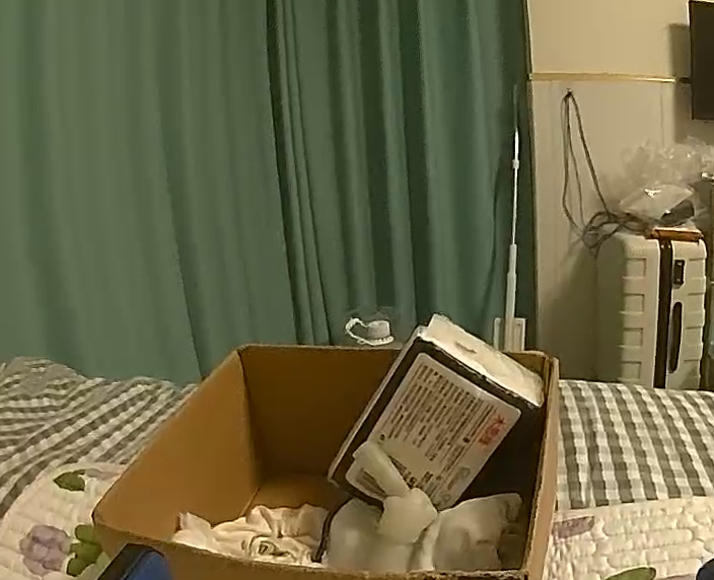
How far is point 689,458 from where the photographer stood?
416 mm

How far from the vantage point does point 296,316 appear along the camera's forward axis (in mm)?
2386

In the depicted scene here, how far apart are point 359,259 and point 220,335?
2.299 ft

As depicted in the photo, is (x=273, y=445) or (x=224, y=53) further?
(x=224, y=53)

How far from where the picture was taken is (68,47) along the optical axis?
1161 millimetres

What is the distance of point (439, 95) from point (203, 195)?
93.5 cm

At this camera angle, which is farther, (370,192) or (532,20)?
(370,192)

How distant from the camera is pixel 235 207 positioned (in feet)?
6.375

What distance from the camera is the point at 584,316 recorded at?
2.146m

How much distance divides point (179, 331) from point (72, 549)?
49.25 inches

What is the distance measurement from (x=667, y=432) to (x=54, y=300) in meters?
1.122

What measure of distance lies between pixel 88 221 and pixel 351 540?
3.706 ft

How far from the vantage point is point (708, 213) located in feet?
5.408

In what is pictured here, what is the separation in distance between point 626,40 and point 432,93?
0.713m

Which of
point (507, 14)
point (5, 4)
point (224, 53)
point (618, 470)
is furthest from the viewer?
point (507, 14)

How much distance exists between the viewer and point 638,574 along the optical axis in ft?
1.037

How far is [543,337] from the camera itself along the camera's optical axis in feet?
7.243

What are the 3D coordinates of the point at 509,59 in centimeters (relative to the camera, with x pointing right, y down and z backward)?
(52.0, -83.8, -209.3)

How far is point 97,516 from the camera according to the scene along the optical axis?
0.937 ft

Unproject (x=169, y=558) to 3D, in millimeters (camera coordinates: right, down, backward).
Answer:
(-90, 120, -262)

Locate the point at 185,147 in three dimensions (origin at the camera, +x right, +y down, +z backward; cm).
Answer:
(-47.2, -39.4, -164.1)

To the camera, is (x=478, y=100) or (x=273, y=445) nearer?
(x=273, y=445)

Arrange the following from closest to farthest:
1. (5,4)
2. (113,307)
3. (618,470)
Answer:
(618,470)
(5,4)
(113,307)
